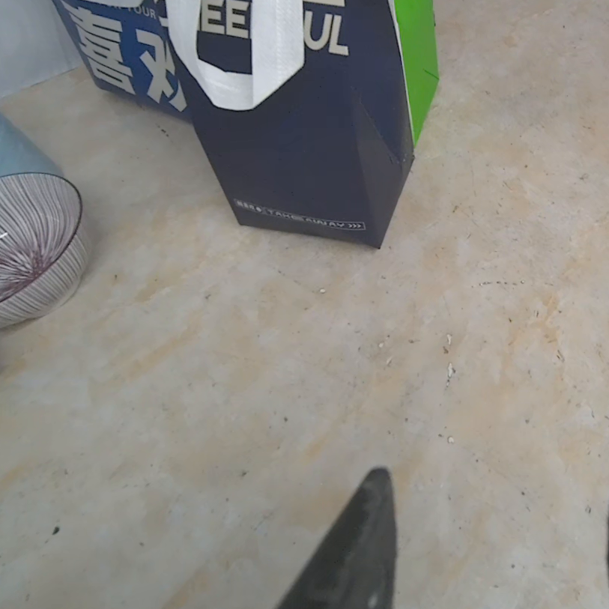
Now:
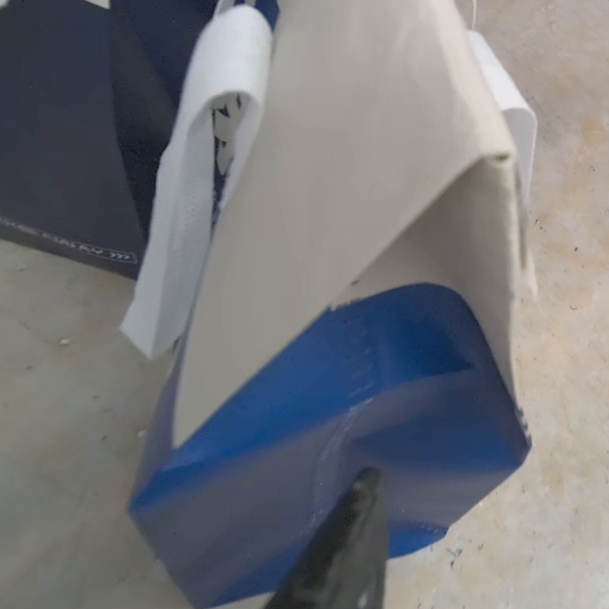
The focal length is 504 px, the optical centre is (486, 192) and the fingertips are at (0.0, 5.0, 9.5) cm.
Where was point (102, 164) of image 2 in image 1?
[343, 162]
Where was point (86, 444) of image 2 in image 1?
[350, 352]
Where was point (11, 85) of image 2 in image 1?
[290, 119]
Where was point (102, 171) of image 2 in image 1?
[343, 167]
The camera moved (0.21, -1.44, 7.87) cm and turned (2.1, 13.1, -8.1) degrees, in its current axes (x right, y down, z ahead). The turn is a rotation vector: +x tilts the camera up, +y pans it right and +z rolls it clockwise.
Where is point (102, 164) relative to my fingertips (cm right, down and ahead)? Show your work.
Same point in image 1: (343, 162)
Lens distortion: small
Without the rotation = (343, 162) rotated by (-2.1, -13.1, 8.1) degrees = (213, 148)
Parallax in x = 213 - 102 = 111 px
Pixels from centre = 213 - 486 = -273 px
Depth = (focal length * move right - pixels from centre * move ahead) / parallax = (504 * 0.21 - (-273) * 7.87) / 111 = (105.84 - (-2148.51)) / 111 = 2254.35 / 111 = 20.3 cm
Right of the camera: about -15.6 cm
Down from the camera: about -1.1 cm
From the fingertips = (right, down, depth) - fingertips = (-15.6, -1.1, 20.3) - (0.0, 5.0, 9.5) = (-15.6, -6.1, 10.8) cm
If I closed now, would that point be between the fingertips? no
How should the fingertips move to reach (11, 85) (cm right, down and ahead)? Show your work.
Same point in image 1: (290, 119)
Lens distortion: small
Without the rotation = (290, 119) rotated by (-2.1, -13.1, 8.1) degrees = (157, 91)
Parallax in x = 157 - 11 = 146 px
Pixels from centre = 157 - 486 = -329 px
Depth = (focal length * move right - pixels from centre * move ahead) / parallax = (504 * 0.21 - (-329) * 7.87) / 146 = (105.84 - (-2589.23)) / 146 = 2695.07 / 146 = 18.5 cm
Right of the camera: about -17.6 cm
Down from the camera: about -3.7 cm
From the fingertips = (right, down, depth) - fingertips = (-17.6, -3.7, 18.5) - (0.0, 5.0, 9.5) = (-17.6, -8.7, 9.0) cm
If I closed now, would that point be between the fingertips? no
